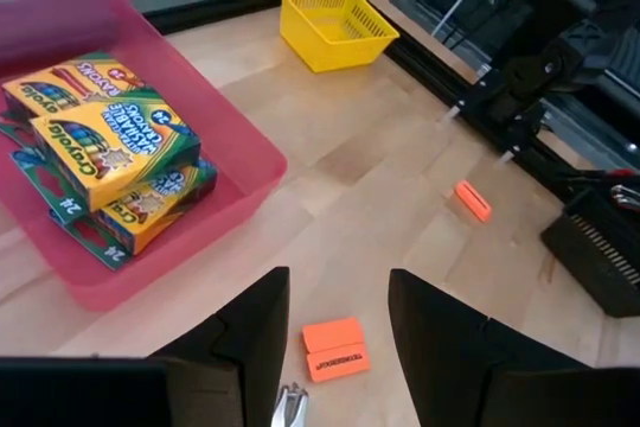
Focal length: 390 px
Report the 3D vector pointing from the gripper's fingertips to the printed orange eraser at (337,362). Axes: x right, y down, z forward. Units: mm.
(18, 95, 192)
